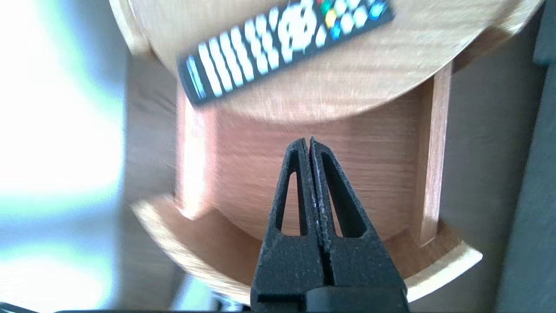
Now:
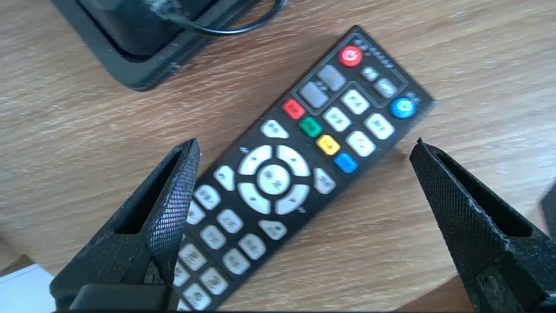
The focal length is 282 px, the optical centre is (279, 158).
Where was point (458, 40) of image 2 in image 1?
out of view
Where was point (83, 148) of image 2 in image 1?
out of view
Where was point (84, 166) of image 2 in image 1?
out of view
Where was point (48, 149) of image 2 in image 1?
out of view
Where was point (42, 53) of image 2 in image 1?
out of view
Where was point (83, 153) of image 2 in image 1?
out of view
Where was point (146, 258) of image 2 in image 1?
on the gripper
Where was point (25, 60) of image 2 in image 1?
out of view
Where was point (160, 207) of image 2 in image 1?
on the gripper
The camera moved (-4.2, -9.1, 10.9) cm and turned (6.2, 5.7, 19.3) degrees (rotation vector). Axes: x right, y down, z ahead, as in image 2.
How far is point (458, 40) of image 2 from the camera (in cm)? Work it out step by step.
In image 1: out of view, so can't triangulate
Depth ≈ 13.2 cm
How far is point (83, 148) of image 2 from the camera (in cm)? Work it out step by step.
In image 1: out of view, so can't triangulate
Depth ≈ 16.3 cm
